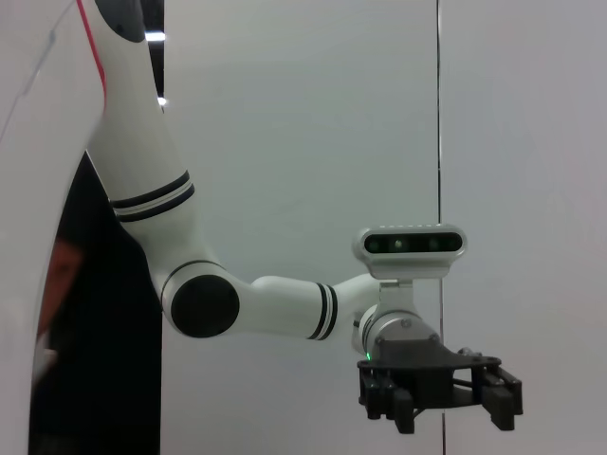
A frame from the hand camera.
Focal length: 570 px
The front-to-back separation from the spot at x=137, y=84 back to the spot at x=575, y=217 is 29.4 centimetres.
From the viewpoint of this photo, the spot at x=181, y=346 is 82.6 centimetres away.
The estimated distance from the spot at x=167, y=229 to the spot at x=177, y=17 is 44.6 centimetres.
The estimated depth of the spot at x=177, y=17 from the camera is 83.1 centimetres.
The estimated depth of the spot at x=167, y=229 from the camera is 51.2 centimetres.
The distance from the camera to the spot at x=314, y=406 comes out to 79.5 centimetres.
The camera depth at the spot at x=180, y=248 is 52.3 centimetres.
